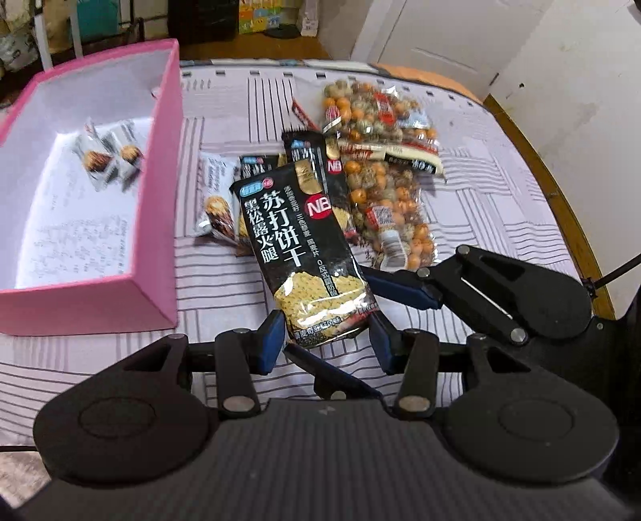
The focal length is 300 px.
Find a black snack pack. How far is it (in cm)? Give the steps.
Position in the image: (310, 268)
Edge pixels: (262, 273), (343, 237)
Size in the image = sqrt((343 - 262)**2 + (273 - 237)**2) = 89 px
Actual size ~ 4.6 cm
Distance from the camera = focal length * actual size / size in the image = 300 * 4.6 / 89 = 15.5 cm
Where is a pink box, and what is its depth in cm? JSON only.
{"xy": [105, 87], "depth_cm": 24.6}
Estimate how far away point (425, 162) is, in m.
0.320
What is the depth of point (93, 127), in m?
0.255
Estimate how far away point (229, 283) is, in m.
0.243
